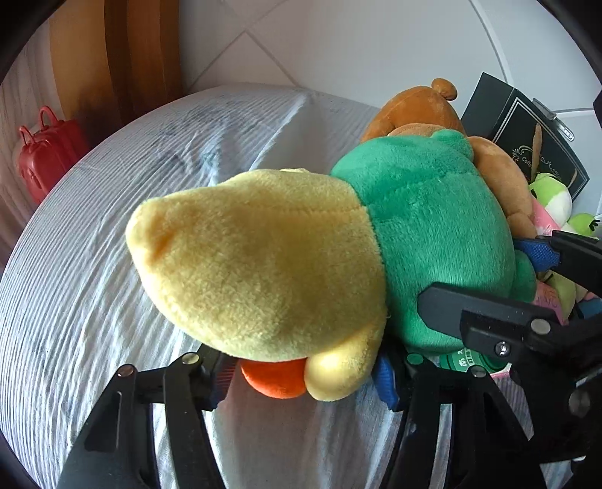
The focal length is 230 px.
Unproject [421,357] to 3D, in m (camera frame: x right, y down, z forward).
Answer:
(0.048, 0.041, 0.074)

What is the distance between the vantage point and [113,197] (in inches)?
6.67

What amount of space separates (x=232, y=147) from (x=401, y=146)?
19.1 cm

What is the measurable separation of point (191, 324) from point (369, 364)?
62mm

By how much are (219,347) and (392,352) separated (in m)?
0.06

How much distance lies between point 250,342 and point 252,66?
0.49m

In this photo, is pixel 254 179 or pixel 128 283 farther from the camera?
pixel 128 283

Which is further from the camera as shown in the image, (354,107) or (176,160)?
(354,107)

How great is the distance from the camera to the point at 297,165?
0.690 ft

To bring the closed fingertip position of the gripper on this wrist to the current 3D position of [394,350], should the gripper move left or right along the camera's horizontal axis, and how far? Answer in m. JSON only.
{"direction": "right", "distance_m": 0.038}

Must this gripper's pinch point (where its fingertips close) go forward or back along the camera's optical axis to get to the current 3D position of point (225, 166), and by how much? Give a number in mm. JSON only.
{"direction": "forward", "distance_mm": 71}

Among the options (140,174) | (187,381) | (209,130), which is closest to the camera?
(187,381)

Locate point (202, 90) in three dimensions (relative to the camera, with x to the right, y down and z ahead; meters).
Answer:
(-0.217, -0.366, 0.388)

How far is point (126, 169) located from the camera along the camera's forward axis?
7.58 inches

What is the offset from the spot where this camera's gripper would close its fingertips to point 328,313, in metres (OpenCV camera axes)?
(0.009, -0.017, -0.065)

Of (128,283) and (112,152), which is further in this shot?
(112,152)

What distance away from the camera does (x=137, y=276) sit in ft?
0.44

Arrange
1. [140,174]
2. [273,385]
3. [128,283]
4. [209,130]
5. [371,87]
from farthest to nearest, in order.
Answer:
[371,87], [209,130], [140,174], [128,283], [273,385]

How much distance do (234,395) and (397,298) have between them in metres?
0.10

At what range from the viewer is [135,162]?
0.20 m

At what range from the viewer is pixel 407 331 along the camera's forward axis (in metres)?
0.08

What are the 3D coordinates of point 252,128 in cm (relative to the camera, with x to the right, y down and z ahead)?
(-5.7, -15.2, 24.9)

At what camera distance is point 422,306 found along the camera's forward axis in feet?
0.24

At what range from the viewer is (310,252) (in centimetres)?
6.5

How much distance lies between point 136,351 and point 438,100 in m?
0.29

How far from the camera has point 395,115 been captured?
15.2 cm

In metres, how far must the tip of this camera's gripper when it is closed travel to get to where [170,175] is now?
0.18
